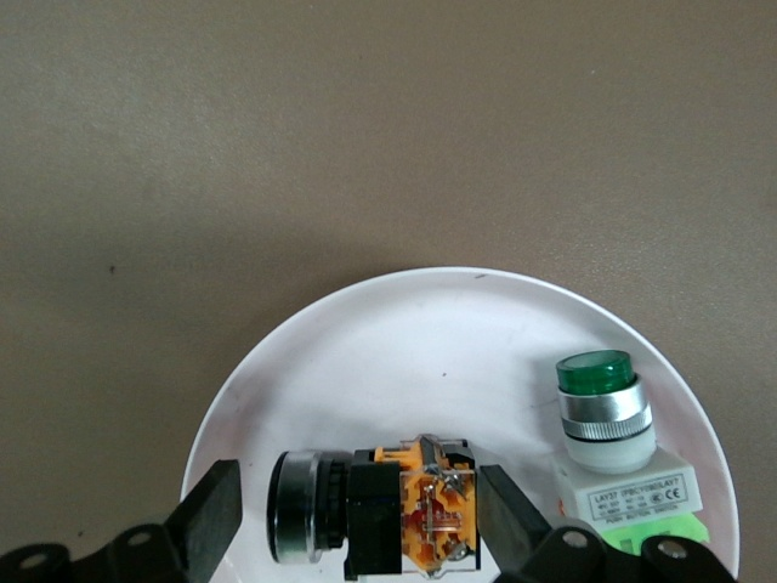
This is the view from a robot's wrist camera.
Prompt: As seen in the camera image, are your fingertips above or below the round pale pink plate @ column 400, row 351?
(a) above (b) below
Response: b

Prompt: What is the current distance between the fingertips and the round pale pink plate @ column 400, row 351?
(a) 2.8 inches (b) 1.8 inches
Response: b

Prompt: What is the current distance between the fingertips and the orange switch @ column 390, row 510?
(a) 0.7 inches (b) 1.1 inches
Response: b

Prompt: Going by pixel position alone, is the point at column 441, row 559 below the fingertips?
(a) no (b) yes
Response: b

